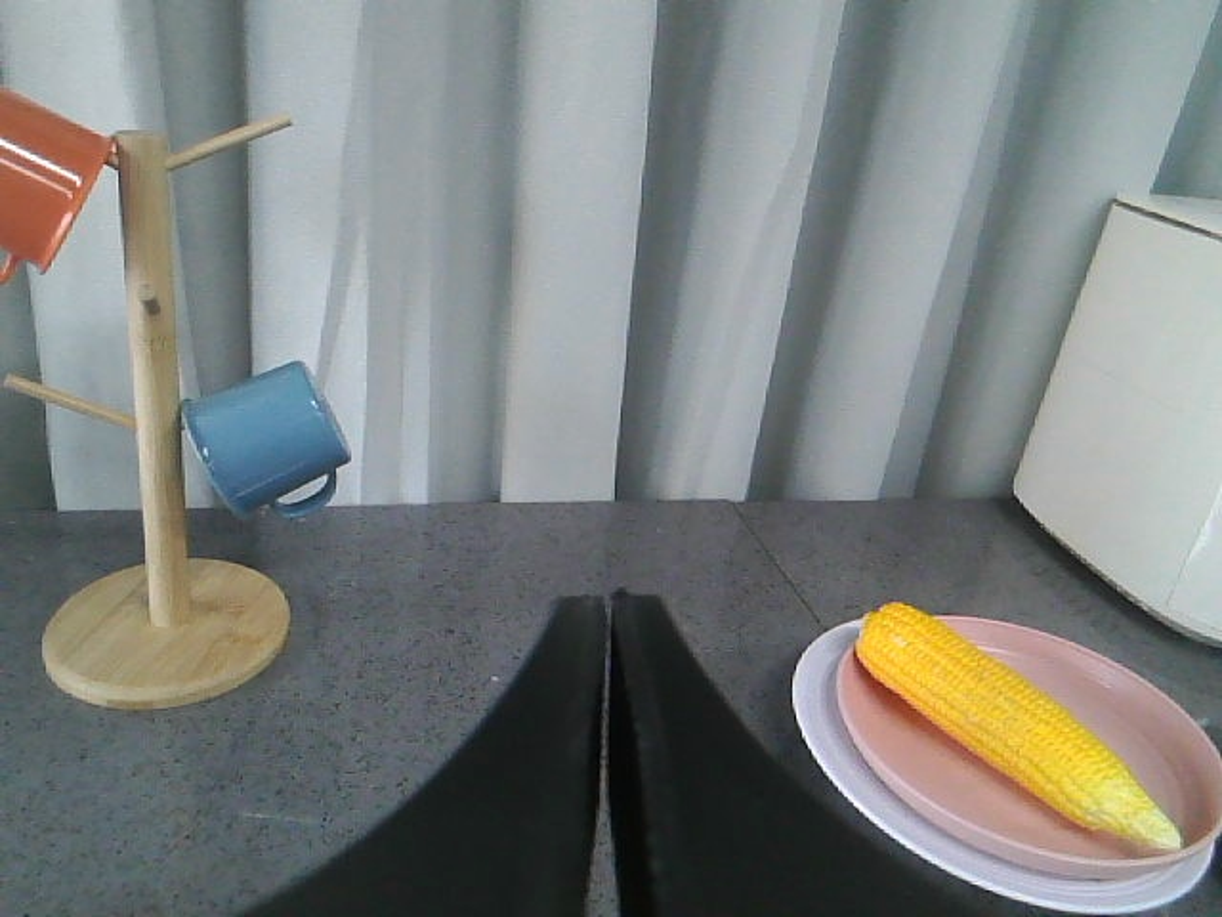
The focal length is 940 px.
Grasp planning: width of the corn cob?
2.0 inches
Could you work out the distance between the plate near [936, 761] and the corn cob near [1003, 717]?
1.8 inches
